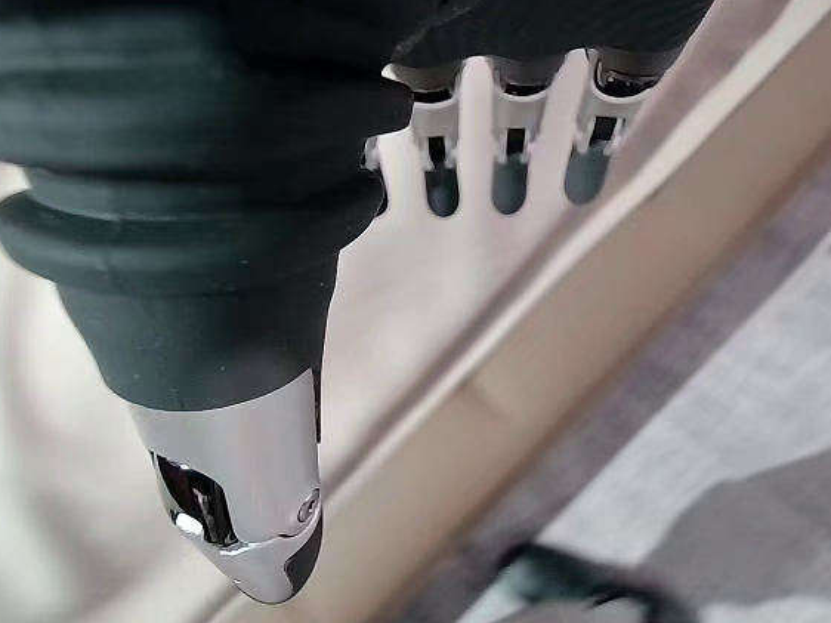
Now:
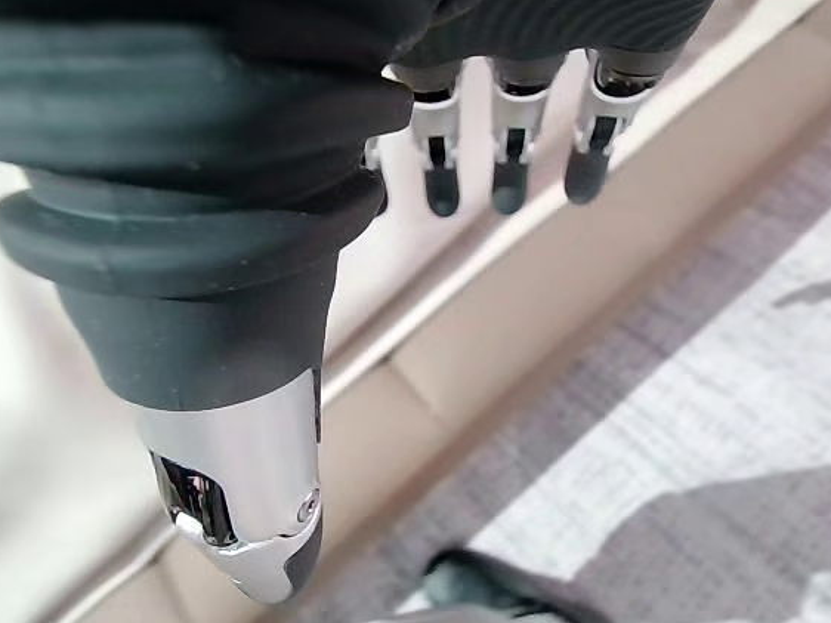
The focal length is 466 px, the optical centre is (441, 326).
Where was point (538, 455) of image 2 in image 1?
[597, 446]
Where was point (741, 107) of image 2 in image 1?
[793, 100]
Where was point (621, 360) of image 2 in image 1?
[676, 352]
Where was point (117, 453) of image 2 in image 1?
hidden
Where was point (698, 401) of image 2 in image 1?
[755, 384]
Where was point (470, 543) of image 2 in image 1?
[540, 538]
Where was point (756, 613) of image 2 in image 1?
[819, 587]
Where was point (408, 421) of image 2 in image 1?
[486, 441]
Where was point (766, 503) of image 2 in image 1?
[829, 480]
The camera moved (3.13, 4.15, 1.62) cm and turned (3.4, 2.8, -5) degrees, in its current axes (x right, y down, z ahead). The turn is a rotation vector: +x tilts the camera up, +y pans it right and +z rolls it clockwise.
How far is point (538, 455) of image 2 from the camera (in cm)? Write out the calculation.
In image 1: (597, 446)
Lens distortion: small
Without the rotation = (597, 446) rotated by (-3.4, -2.8, 5) degrees = (562, 486)
Parallax in y = 486 − 455 = 31 px
Pixels from centre = 486 − 326 = 160 px
Depth = (focal length × move down − pixels from centre × move ahead) ÷ parallax = (466 × 4.15 − 160 × 1.62) ÷ 31 = (1933.9 − 259.2) ÷ 31 = 1674.7 ÷ 31 = 54.0 cm
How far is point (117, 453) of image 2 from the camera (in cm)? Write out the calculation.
In image 1: hidden, so can't triangulate
Estimated depth ≈ 26.3 cm
